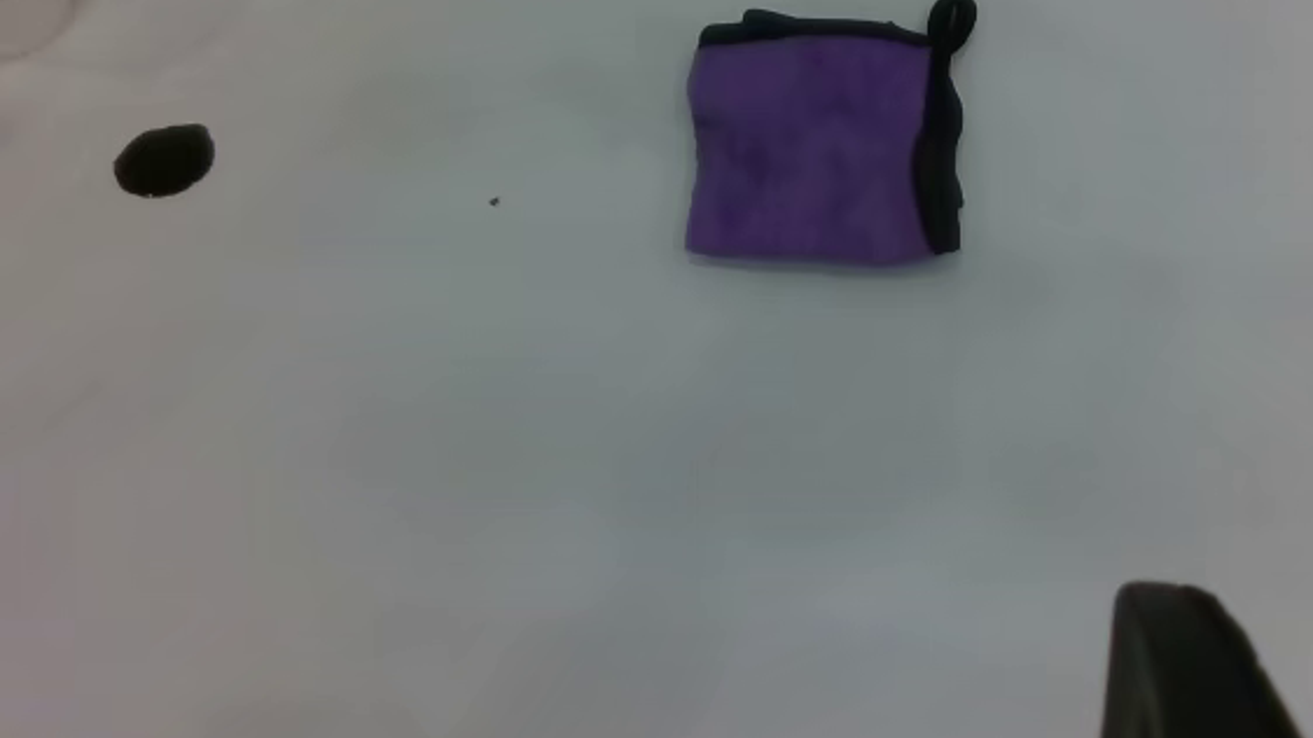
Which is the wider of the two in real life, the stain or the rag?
rag

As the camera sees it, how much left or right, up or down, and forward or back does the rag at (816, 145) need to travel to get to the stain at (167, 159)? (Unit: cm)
28.0 left; 0.2 down; 4.1 forward

